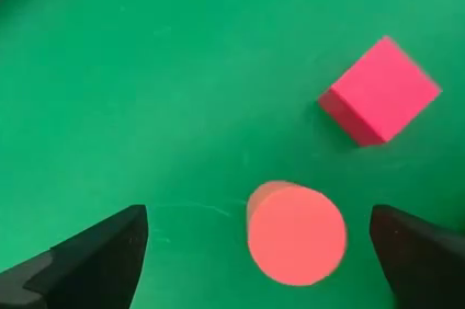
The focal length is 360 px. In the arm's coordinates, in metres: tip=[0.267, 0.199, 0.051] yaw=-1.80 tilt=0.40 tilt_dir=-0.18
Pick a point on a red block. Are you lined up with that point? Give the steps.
Red block: at (385, 90)
Going straight down, the gripper lands at: (251, 207)
Error right in the image ≈ 0.051 m
Error up in the image ≈ 0.048 m
Image right, in the arm's axes = (cos(yaw), sin(yaw)) = (cos(-1.80), sin(-1.80)) = (-0.227, -0.974)
Image up, in the arm's axes = (-sin(yaw), cos(yaw)) = (0.974, -0.227)
Move = error right * image right + error up * image up = 0.051 * (-0.227, -0.974) + 0.048 * (0.974, -0.227) = (0.035, -0.061) m
Goal = tip + move = (0.267, 0.199) + (0.035, -0.061) = (0.302, 0.138) m
Length of the move = sqrt(0.035^2 + (-0.061)^2) = 0.070 m
Lined up (within 0.02 m)? 0.070 >= 0.02, so no
